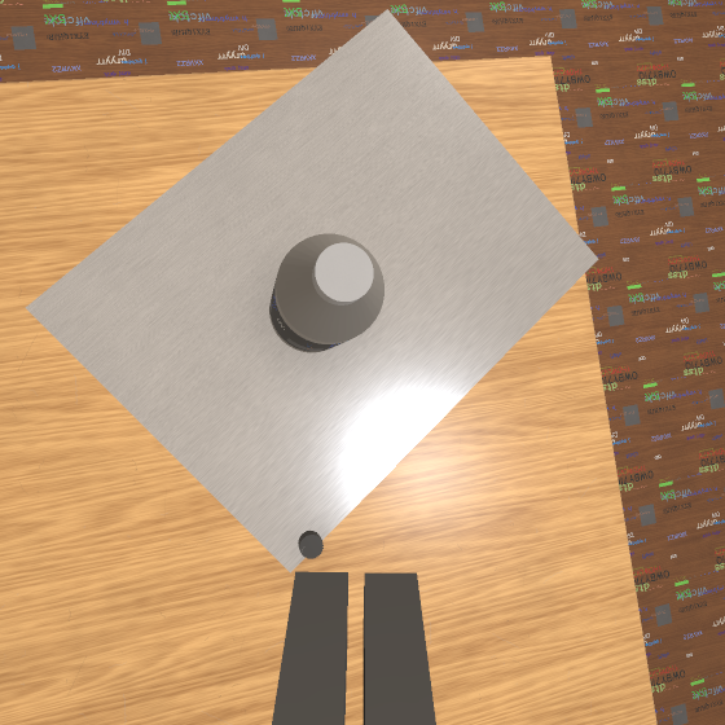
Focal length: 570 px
### Is the cap located at x=310, y=544 within a radius of 100 mm around the gripper fingertips?
A) No
B) Yes
A

### What horizontal-and-vertical displacement aligns the gripper with the surface at x=241, y=706?
A) left: 88 mm / up: 324 mm
B) left: 88 mm / down: 324 mm
C) right: 88 mm / down: 324 mm
D) right: 88 mm / up: 324 mm
B

### Verify: TCP axis passes within 30 mm of the surface at x=306, y=317.
A) Yes
B) No
B

### The bottle located at x=333, y=285 sideways from the fingers: how far?
left: 14 mm

